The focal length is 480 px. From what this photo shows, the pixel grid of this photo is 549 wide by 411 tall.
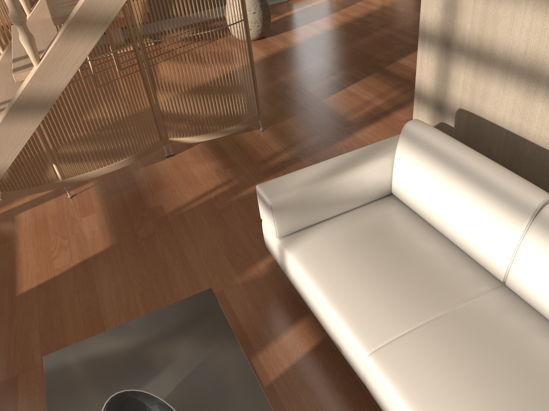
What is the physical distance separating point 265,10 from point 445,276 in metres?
4.33

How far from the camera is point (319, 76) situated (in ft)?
14.7

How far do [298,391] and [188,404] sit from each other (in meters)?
0.51

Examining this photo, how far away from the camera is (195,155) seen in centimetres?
356

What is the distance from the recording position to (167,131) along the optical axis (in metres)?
3.47

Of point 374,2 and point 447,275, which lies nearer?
point 447,275

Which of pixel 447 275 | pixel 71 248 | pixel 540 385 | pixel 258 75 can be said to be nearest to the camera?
pixel 540 385

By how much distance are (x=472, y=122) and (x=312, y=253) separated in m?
1.07

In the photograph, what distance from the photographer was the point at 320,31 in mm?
5540

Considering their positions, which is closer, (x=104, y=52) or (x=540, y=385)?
(x=540, y=385)

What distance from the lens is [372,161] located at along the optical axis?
7.15 ft

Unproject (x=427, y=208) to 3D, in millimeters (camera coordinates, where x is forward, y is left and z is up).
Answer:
(2041, -655, -15)

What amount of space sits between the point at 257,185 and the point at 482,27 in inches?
47.5

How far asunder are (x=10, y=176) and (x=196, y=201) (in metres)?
1.22

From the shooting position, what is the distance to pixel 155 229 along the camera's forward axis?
9.52 ft

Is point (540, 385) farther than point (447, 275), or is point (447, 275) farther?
point (447, 275)

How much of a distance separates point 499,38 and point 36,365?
2.51m

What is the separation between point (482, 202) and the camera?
1.77 meters

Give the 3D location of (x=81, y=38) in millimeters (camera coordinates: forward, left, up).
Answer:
(1811, 734, 636)

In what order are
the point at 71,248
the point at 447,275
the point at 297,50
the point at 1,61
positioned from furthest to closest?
the point at 297,50, the point at 71,248, the point at 1,61, the point at 447,275

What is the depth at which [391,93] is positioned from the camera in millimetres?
4031

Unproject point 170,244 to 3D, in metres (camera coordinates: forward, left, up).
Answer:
(2.77, 0.61, -0.23)

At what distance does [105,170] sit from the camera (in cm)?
329
